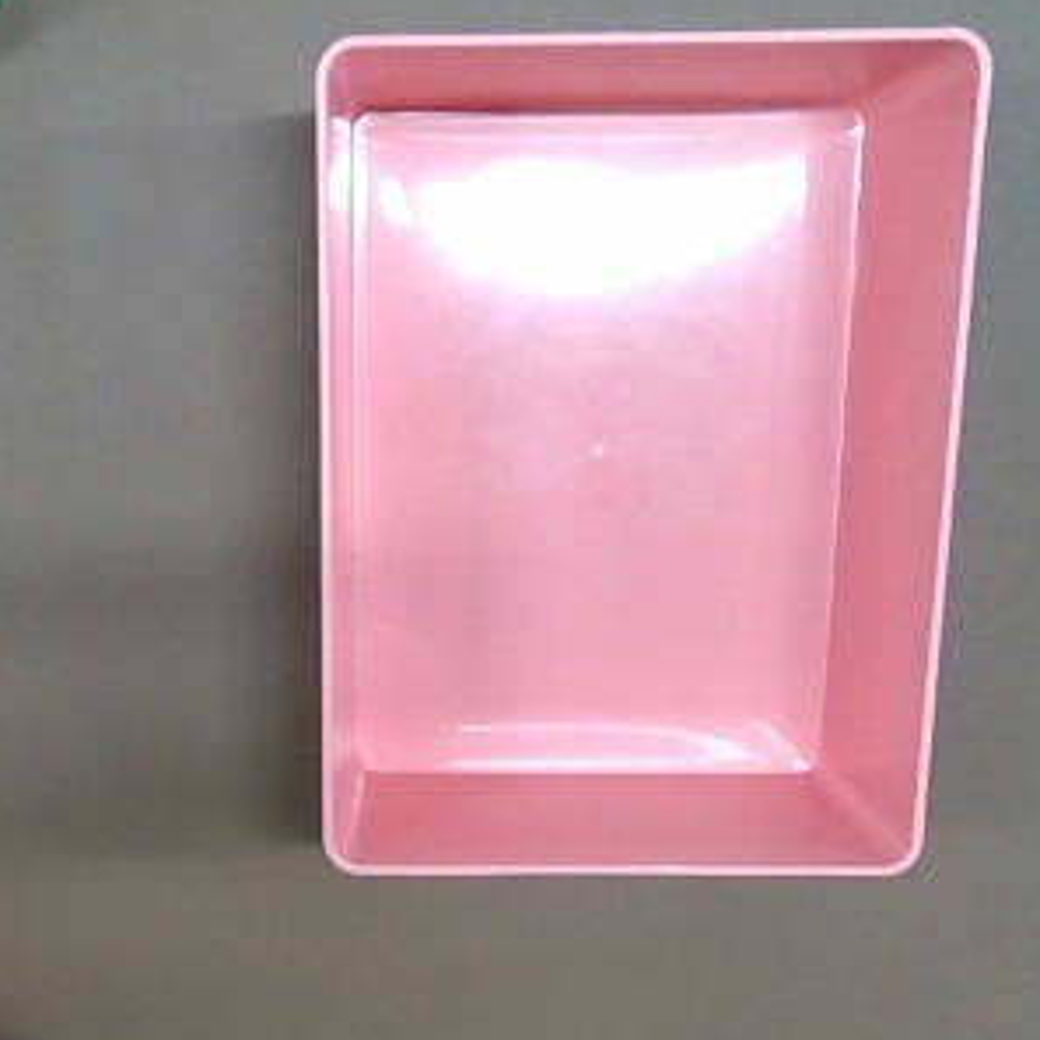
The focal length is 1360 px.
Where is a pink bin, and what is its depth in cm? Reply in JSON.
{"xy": [646, 278], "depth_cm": 59.0}
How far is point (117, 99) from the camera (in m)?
0.58
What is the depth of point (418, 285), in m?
0.60
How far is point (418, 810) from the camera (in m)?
0.61
